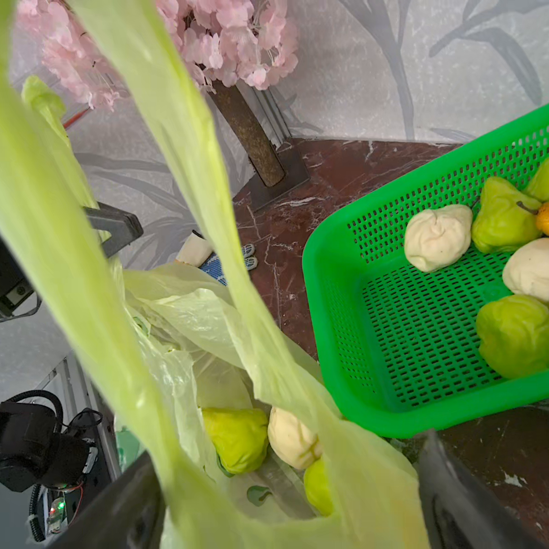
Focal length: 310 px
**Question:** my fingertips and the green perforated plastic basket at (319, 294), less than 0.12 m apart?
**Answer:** no

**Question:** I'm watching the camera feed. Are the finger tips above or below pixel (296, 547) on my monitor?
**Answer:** above

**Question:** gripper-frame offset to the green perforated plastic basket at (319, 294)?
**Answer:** 0.028 m right, 0.084 m down, 0.239 m forward

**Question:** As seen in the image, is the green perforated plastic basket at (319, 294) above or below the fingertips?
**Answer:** above

